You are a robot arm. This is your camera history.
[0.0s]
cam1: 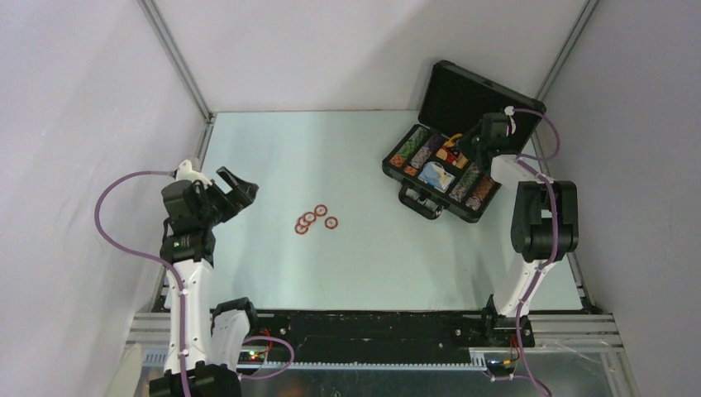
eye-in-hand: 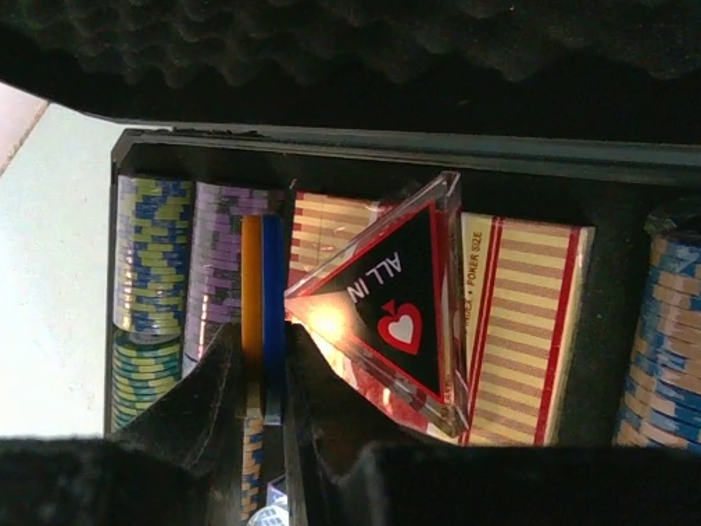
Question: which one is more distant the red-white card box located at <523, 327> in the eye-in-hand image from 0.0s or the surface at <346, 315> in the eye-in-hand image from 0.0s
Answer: Given the red-white card box located at <523, 327> in the eye-in-hand image from 0.0s and the surface at <346, 315> in the eye-in-hand image from 0.0s, the farther one from the lens is the surface at <346, 315> in the eye-in-hand image from 0.0s.

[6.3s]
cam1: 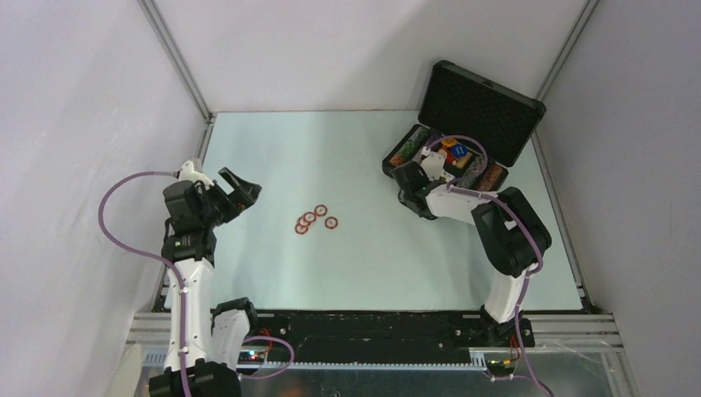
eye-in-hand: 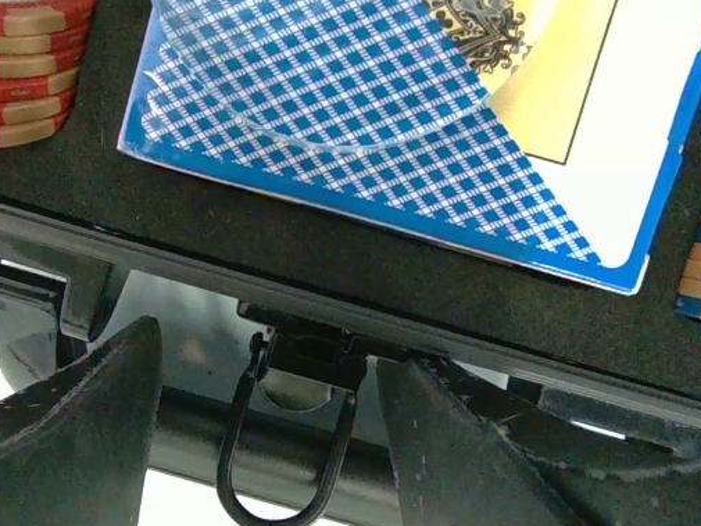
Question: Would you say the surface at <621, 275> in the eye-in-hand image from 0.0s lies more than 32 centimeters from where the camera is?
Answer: No

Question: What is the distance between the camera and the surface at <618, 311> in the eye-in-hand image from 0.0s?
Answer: Seen from the camera, the surface at <618, 311> in the eye-in-hand image from 0.0s lies at a depth of 15.5 centimeters.

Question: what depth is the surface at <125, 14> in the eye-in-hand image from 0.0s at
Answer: The depth of the surface at <125, 14> in the eye-in-hand image from 0.0s is 18.7 centimeters.

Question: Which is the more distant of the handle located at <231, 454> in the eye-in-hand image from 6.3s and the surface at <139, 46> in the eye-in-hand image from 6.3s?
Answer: Of the handle located at <231, 454> in the eye-in-hand image from 6.3s and the surface at <139, 46> in the eye-in-hand image from 6.3s, the more remote from the camera is the handle located at <231, 454> in the eye-in-hand image from 6.3s.

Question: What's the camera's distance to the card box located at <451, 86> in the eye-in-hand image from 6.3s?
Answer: The scene depth at the card box located at <451, 86> in the eye-in-hand image from 6.3s is 9.6 centimeters.

